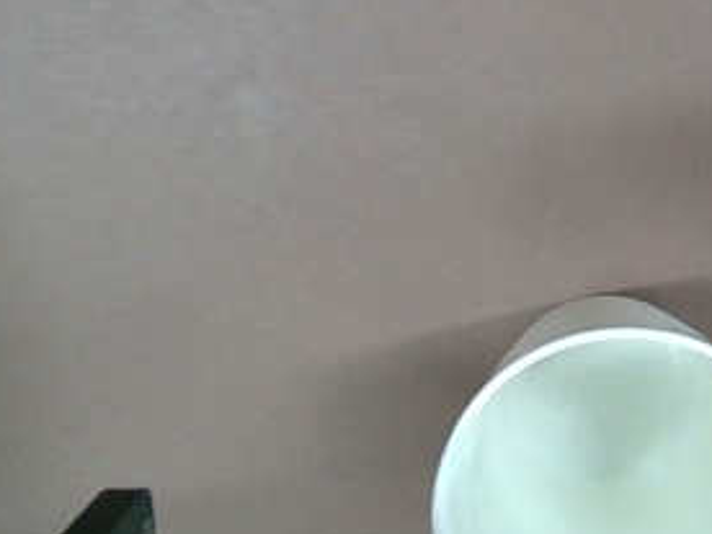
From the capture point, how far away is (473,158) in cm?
26.9

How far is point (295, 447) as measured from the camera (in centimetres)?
29.2

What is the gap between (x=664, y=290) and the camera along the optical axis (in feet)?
0.87

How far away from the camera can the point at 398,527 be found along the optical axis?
0.953ft

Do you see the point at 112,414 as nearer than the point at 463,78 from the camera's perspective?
No

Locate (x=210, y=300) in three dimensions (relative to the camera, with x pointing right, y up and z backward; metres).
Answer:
(-0.039, -0.009, -0.289)

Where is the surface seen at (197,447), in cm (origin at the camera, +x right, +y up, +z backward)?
(-4.3, -5.0, -29.7)

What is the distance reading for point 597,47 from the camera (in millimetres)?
257

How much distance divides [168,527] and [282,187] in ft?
0.34

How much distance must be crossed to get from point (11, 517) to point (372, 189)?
5.57 inches

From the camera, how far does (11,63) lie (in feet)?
0.95

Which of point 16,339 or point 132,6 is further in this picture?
point 16,339

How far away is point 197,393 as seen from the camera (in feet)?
0.97

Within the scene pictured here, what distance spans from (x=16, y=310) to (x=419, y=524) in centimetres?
12.8

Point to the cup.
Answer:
(628, 517)

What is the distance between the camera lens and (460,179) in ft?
0.89

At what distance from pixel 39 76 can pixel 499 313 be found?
142mm

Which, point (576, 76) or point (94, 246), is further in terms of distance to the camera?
point (94, 246)
